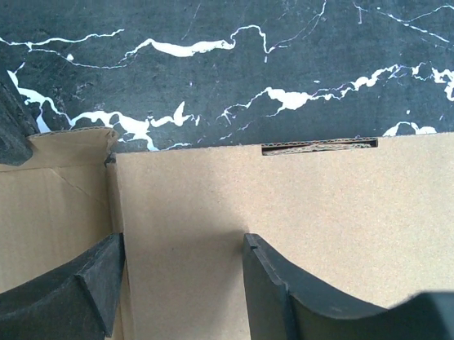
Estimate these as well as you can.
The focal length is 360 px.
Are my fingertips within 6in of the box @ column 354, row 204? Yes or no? yes
